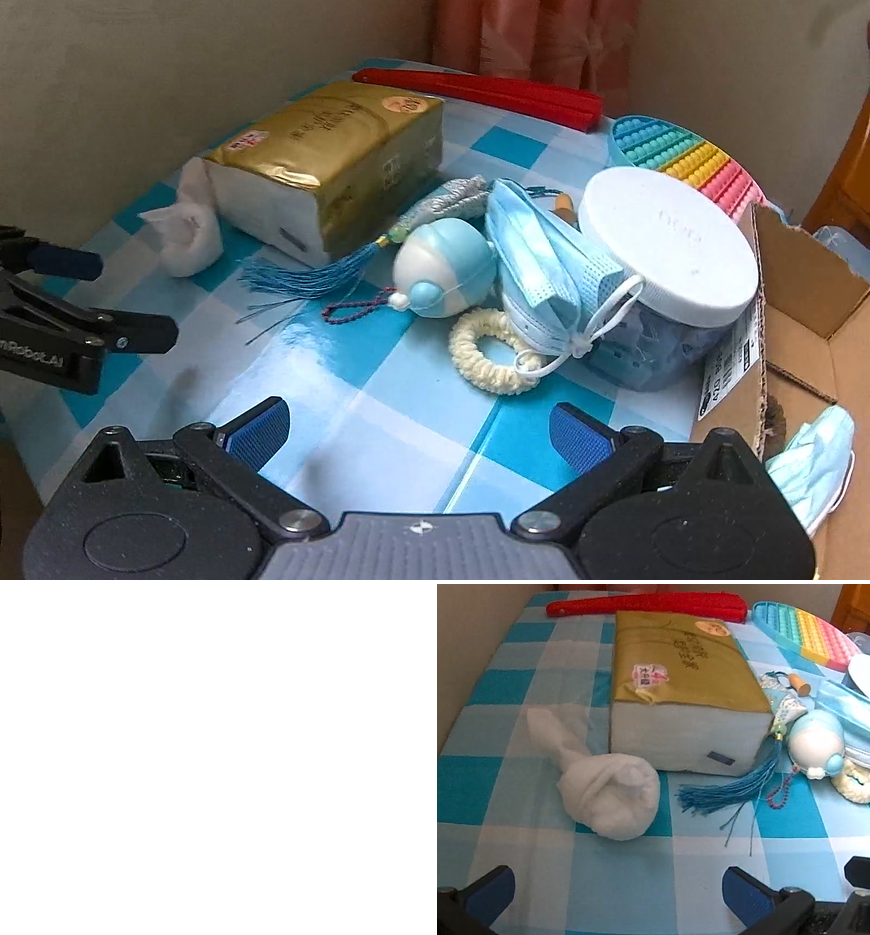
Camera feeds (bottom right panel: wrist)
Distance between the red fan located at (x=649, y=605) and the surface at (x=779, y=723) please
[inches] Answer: ~10.4 in
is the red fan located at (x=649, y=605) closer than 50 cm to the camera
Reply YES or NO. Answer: YES
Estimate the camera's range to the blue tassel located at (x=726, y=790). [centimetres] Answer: ~21.0 cm
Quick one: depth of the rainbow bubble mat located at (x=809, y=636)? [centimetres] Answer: ~43.8 cm
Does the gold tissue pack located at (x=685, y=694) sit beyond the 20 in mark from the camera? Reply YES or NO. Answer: NO
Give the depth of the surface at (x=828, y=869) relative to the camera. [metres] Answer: ~0.184 m
